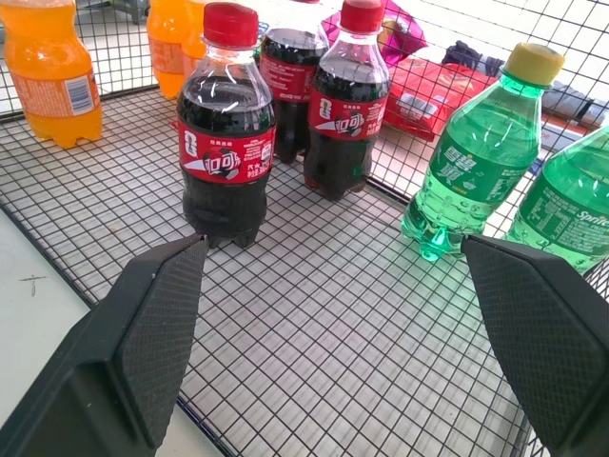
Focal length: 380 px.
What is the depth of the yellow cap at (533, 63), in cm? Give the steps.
True size ≈ 2.8 cm
Endpoints: (511, 52), (555, 74)
Apparent size = √((555 - 511)² + (74 - 52)²) = 49 px
Depth = focal length × true size / apparent size = 380 × 2.8 / 49 = 21.7 cm
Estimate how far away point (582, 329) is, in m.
0.061
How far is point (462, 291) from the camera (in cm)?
29.5
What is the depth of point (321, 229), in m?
0.323
